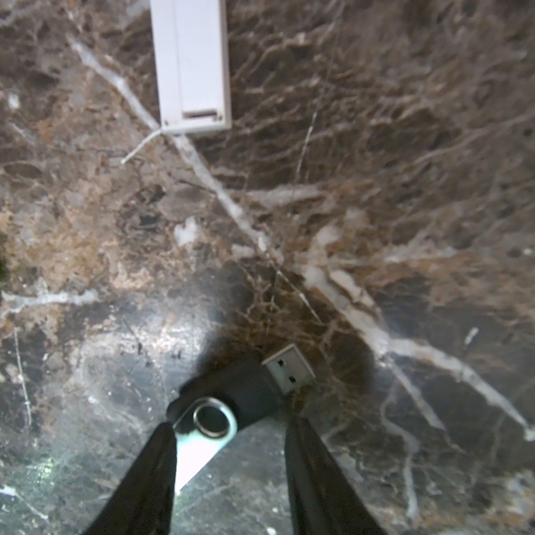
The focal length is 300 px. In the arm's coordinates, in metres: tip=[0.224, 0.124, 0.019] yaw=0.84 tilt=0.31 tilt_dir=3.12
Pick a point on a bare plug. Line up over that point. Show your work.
Bare plug: at (288, 368)
Spot straight below the gripper: (234, 436)
Error right in the image ≈ 0.015 m
Error up in the image ≈ 0.020 m
Image right, in the arm's axes = (cos(yaw), sin(yaw)) = (cos(0.84), sin(0.84)) = (0.667, 0.745)
Image up, in the arm's axes = (-sin(yaw), cos(yaw)) = (-0.745, 0.667)
Move = error right × image right + error up × image up = 0.015 × (0.667, 0.745) + 0.020 × (-0.745, 0.667) = (-0.005, 0.025) m
New position = tip + move = (0.224, 0.124) + (-0.005, 0.025) = (0.219, 0.149) m
Length of the move = √((-0.005)² + 0.025²) = 0.025 m
Lined up before moving (within 0.02 m)? 0.025 ≥ 0.02, so no
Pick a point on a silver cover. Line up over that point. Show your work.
Silver cover: at (199, 452)
Spot straight below the gripper: (234, 436)
Error right in the image ≈ -0.011 m
Error up in the image ≈ -0.006 m
Image right, in the arm's axes = (cos(yaw), sin(yaw)) = (cos(0.84), sin(0.84)) = (0.667, 0.745)
Image up, in the arm's axes = (-sin(yaw), cos(yaw)) = (-0.745, 0.667)
Move = error right × image right + error up × image up = -0.011 × (0.667, 0.745) + (-0.006) × (-0.745, 0.667) = (-0.003, -0.012) m
New position = tip + move = (0.224, 0.124) + (-0.003, -0.012) = (0.221, 0.112) m
Length of the move = √((-0.003)² + (-0.012)²) = 0.012 m
Lined up before moving (within 0.02 m)? 0.012 < 0.02, so yes
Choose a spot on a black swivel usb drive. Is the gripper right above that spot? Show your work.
Black swivel usb drive: at (246, 393)
Spot straight below the gripper: (234, 436)
Error right in the image ≈ 0.004 m
Error up in the image ≈ 0.014 m
Image right, in the arm's axes = (cos(yaw), sin(yaw)) = (cos(0.84), sin(0.84)) = (0.667, 0.745)
Image up, in the arm's axes = (-sin(yaw), cos(yaw)) = (-0.745, 0.667)
Move = error right × image right + error up × image up = 0.004 × (0.667, 0.745) + 0.014 × (-0.745, 0.667) = (-0.008, 0.012) m
New position = tip + move = (0.224, 0.124) + (-0.008, 0.012) = (0.216, 0.136) m
Length of the move = √((-0.008)² + 0.012²) = 0.014 m
Lined up (within 0.02 m)? 0.014 < 0.02, so yes
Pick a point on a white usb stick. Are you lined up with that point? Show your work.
White usb stick: at (193, 64)
Spot straight below the gripper: (234, 436)
Error right in the image ≈ -0.012 m
Error up in the image ≈ 0.100 m
Image right, in the arm's axes = (cos(yaw), sin(yaw)) = (cos(0.84), sin(0.84)) = (0.667, 0.745)
Image up, in the arm's axes = (-sin(yaw), cos(yaw)) = (-0.745, 0.667)
Move = error right × image right + error up × image up = -0.012 × (0.667, 0.745) + 0.100 × (-0.745, 0.667) = (-0.083, 0.058) m
New position = tip + move = (0.224, 0.124) + (-0.083, 0.058) = (0.141, 0.182) m
Length of the move = √((-0.083)² + 0.058²) = 0.101 m
Lined up (within 0.02 m)? 0.101 ≥ 0.02, so no
